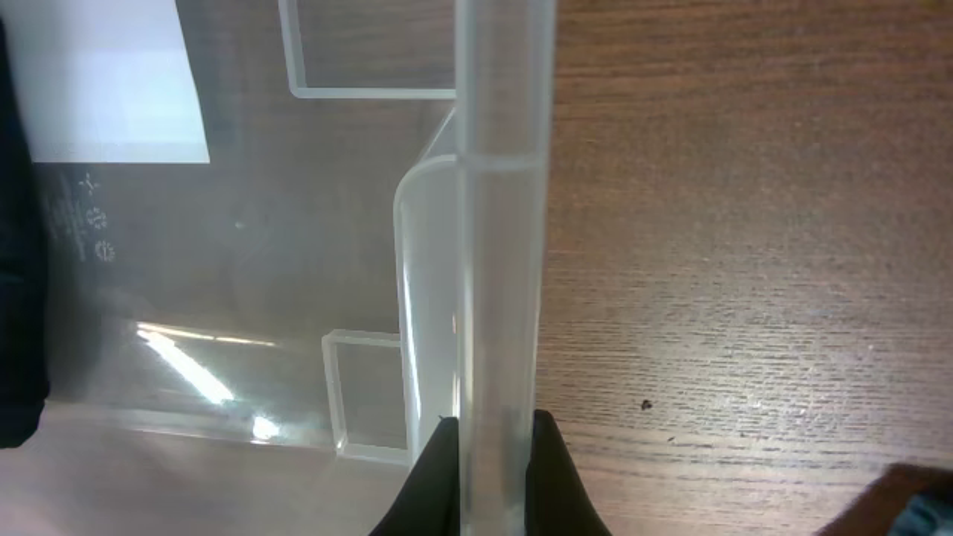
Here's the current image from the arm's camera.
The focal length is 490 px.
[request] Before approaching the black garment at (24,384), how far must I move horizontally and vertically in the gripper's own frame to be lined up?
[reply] Move 22 centimetres left and 8 centimetres down.
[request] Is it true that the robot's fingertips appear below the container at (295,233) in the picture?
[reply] Yes.
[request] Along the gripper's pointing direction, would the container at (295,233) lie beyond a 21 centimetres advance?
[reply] No
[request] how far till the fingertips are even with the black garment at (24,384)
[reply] 12 centimetres ahead.
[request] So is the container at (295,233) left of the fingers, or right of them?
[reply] Easy: left.
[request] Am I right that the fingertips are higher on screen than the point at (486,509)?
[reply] Yes.
